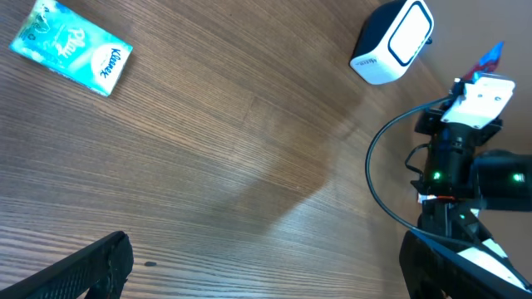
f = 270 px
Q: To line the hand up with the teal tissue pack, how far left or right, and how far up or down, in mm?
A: Roughly 170 millimetres to the left and 57 millimetres up.
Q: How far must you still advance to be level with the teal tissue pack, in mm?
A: That'd be 166 millimetres.
